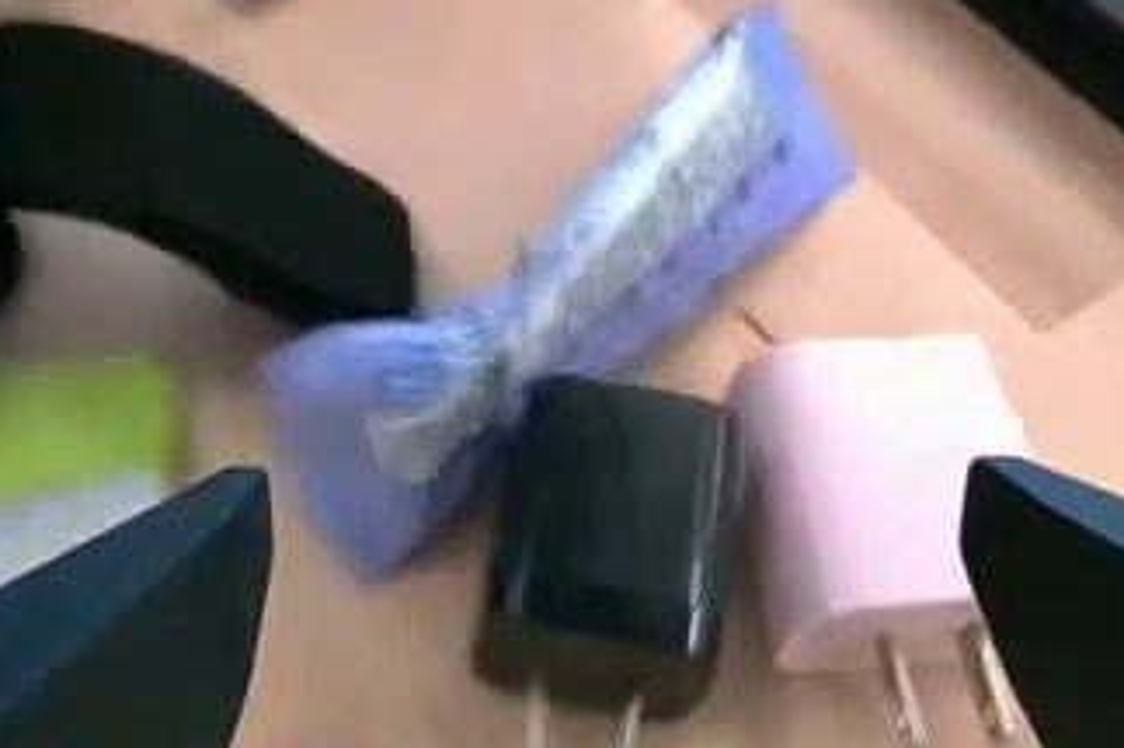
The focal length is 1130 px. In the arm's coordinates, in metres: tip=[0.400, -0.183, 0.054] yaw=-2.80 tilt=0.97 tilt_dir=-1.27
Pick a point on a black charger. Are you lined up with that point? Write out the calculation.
Black charger: at (607, 530)
Spot straight below the gripper: (586, 680)
Error right in the image ≈ 0.002 m
Error up in the image ≈ 0.016 m
Image right, in the arm's axes = (cos(yaw), sin(yaw)) = (cos(-2.80), sin(-2.80)) = (-0.942, -0.335)
Image up, in the arm's axes = (-sin(yaw), cos(yaw)) = (0.335, -0.942)
Move = error right · image right + error up · image up = 0.002 · (-0.942, -0.335) + 0.016 · (0.335, -0.942) = (0.003, -0.016) m
New position = tip + move = (0.400, -0.183) + (0.003, -0.016) = (0.403, -0.199) m
Length of the move = √(0.003² + (-0.016)²) = 0.016 m
Lined up (within 0.02 m)? 0.016 < 0.02, so yes
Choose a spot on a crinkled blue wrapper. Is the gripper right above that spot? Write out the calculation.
Crinkled blue wrapper: at (575, 290)
Spot straight below the gripper: (586, 680)
Error right in the image ≈ -0.001 m
Error up in the image ≈ 0.057 m
Image right, in the arm's axes = (cos(yaw), sin(yaw)) = (cos(-2.80), sin(-2.80)) = (-0.942, -0.335)
Image up, in the arm's axes = (-sin(yaw), cos(yaw)) = (0.335, -0.942)
Move = error right · image right + error up · image up = -0.001 · (-0.942, -0.335) + 0.057 · (0.335, -0.942) = (0.020, -0.053) m
New position = tip + move = (0.400, -0.183) + (0.020, -0.053) = (0.420, -0.236) m
Length of the move = √(0.020² + (-0.053)²) = 0.057 m
Lined up (within 0.02 m)? 0.057 ≥ 0.02, so no
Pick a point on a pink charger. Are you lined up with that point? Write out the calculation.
Pink charger: at (871, 495)
Spot straight below the gripper: (586, 680)
Error right in the image ≈ 0.040 m
Error up in the image ≈ 0.022 m
Image right, in the arm's axes = (cos(yaw), sin(yaw)) = (cos(-2.80), sin(-2.80)) = (-0.942, -0.335)
Image up, in the arm's axes = (-sin(yaw), cos(yaw)) = (0.335, -0.942)
Move = error right · image right + error up · image up = 0.040 · (-0.942, -0.335) + 0.022 · (0.335, -0.942) = (-0.030, -0.034) m
New position = tip + move = (0.400, -0.183) + (-0.030, -0.034) = (0.370, -0.217) m
Length of the move = √((-0.030)² + (-0.034)²) = 0.045 m
Lined up (within 0.02 m)? 0.045 ≥ 0.02, so no
